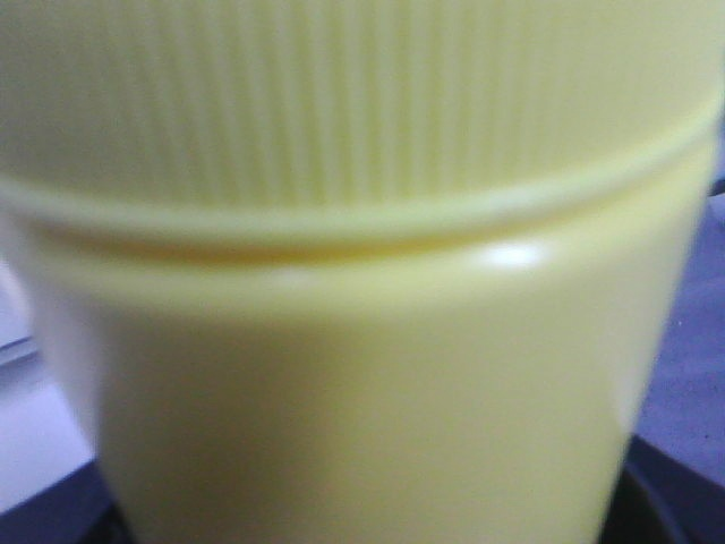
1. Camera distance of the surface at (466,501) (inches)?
The camera is 2.4 in from the surface at (466,501).
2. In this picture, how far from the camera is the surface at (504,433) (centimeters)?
Looks like 6.2 cm.
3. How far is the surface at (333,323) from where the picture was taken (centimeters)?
About 5.7 cm.
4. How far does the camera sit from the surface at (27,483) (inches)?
Roughly 9.0 in.
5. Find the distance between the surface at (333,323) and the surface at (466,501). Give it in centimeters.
Just about 2.5 cm.
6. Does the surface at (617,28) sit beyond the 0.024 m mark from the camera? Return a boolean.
true
